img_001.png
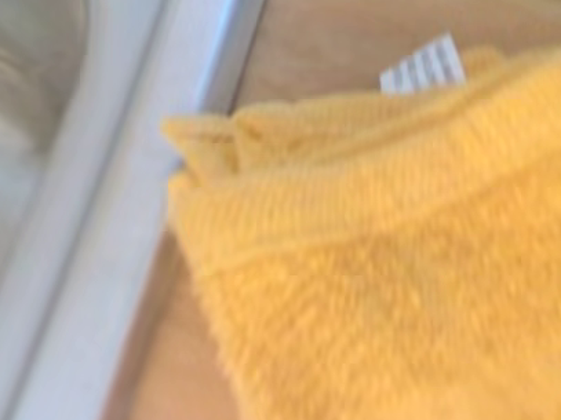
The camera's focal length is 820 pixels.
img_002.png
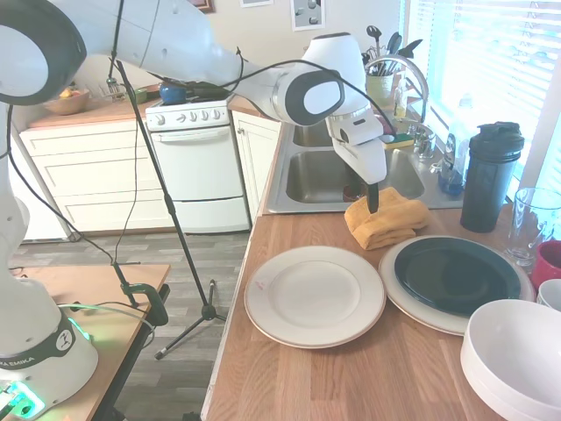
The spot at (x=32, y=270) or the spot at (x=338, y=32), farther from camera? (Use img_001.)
spot at (x=338, y=32)
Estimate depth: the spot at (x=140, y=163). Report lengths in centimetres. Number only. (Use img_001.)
22.8
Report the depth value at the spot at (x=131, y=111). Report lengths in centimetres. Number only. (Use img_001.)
23.3
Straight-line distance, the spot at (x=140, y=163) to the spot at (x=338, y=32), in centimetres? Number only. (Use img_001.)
7.3
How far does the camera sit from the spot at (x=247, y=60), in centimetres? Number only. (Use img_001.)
24.6
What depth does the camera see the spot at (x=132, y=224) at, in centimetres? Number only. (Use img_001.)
22.2
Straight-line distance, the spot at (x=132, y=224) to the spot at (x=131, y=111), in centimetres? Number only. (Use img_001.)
3.4
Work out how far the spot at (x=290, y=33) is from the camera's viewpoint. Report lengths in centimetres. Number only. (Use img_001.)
25.0
